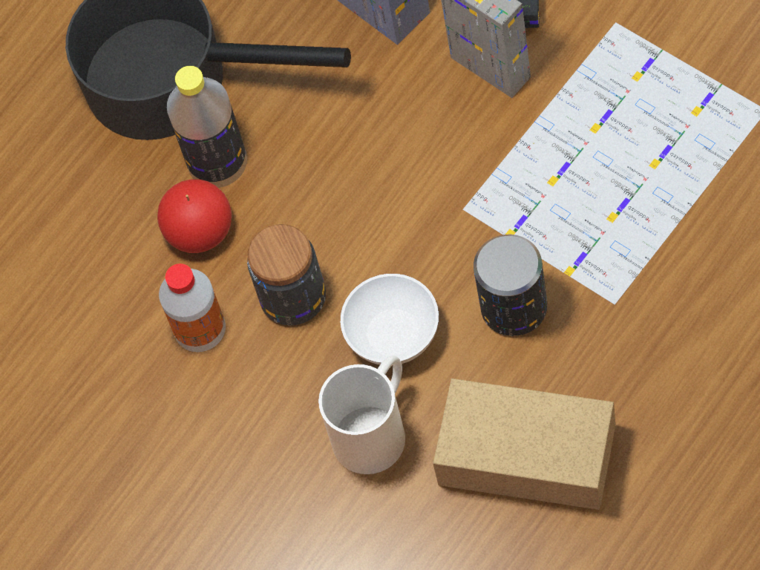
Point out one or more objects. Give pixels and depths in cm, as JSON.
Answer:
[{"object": "bottle", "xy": [206, 128], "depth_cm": 298.3}]

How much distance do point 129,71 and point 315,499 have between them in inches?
23.35

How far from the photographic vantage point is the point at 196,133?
9.802 feet

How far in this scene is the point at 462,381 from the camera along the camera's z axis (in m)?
2.891

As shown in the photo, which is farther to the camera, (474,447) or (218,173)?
(218,173)

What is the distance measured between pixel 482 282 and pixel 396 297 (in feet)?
0.474

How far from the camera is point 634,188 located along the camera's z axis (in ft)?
9.978

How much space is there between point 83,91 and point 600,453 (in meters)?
0.749

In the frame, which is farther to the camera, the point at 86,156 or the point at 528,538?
the point at 86,156

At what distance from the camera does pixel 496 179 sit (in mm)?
3066

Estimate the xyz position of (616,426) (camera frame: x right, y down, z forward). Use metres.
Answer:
(0.255, 0.153, 2.916)

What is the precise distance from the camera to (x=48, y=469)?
2968 millimetres

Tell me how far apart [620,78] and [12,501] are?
33.12 inches

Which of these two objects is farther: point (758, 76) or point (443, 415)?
point (758, 76)

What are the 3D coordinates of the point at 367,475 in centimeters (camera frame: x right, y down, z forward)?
(-1.3, 20.6, 292.3)

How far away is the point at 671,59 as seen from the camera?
10.202 feet

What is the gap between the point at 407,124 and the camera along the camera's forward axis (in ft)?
10.206

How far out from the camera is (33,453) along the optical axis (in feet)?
9.772
